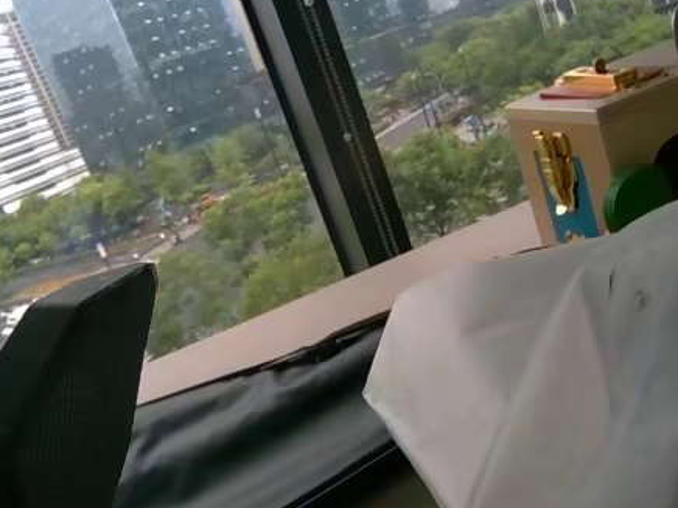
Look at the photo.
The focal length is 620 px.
Looking at this photo, what's the depth of the point at (19,137)? Give it in mm. Use a full sentence.
=> From the viewpoint of this photo, the point at (19,137) is 1280 millimeters away.
Looking at this photo, what's the depth of the point at (555,191)? Give it in mm. Use a full sentence.
=> From the viewpoint of this photo, the point at (555,191) is 361 millimeters away.
Looking at this photo, what's the depth of the point at (72,474)? Give it in mm. Use a full sentence.
=> From the viewpoint of this photo, the point at (72,474) is 69 millimeters away.
Looking at this photo, what's the depth of the point at (47,100)? Give it in mm. Use a full sentence.
=> From the viewpoint of this photo, the point at (47,100) is 1282 millimeters away.
Looking at this photo, what's the depth of the point at (565,226)? Give it in mm. Use a full sentence.
=> From the viewpoint of this photo, the point at (565,226) is 367 millimeters away.
